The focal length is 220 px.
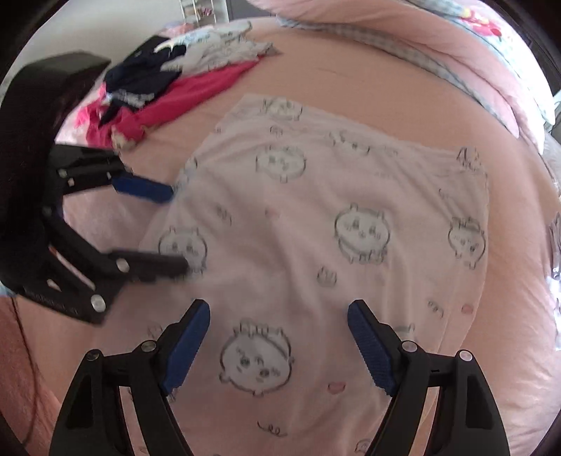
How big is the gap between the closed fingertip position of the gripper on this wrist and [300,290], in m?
0.015

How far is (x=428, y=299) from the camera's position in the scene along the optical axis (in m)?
0.128

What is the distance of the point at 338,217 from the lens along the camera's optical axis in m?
0.157

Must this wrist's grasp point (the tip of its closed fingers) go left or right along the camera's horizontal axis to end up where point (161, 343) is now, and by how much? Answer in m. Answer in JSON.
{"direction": "left", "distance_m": 0.050}

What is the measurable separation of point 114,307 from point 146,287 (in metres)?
0.038

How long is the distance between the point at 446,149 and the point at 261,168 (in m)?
0.234

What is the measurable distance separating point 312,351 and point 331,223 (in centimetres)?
9.0

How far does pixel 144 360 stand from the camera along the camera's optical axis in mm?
61

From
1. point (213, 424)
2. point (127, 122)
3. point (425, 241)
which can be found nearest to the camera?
point (213, 424)

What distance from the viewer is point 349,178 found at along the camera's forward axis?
173mm

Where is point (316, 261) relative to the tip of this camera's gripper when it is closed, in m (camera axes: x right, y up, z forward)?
(0.023, 0.025, 0.014)

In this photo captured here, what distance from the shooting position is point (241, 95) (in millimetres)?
239

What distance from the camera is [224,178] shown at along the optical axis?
17.6cm

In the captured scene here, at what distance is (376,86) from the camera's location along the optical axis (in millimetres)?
254

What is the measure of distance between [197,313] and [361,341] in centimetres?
8.4

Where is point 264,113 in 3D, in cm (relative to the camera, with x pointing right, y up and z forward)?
(-1.8, 15.1, 21.6)

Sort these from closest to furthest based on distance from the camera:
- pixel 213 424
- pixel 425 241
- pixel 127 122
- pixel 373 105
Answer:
1. pixel 213 424
2. pixel 425 241
3. pixel 127 122
4. pixel 373 105

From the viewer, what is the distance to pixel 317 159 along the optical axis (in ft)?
0.598

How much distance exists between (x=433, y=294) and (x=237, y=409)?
15.8 cm

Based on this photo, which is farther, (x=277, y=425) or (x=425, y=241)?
(x=425, y=241)

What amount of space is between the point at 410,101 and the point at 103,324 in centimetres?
47.2

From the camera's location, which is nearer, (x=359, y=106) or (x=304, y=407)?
(x=304, y=407)

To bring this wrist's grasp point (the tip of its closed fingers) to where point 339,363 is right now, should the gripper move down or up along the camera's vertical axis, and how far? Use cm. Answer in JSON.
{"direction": "down", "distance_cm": 3.6}

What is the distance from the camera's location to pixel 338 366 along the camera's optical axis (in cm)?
11.4

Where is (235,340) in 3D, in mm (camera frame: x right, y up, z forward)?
(-28, -59, 121)

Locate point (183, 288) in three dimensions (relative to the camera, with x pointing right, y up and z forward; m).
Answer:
(-0.066, -0.030, 0.135)

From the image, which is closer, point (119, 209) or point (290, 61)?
point (119, 209)
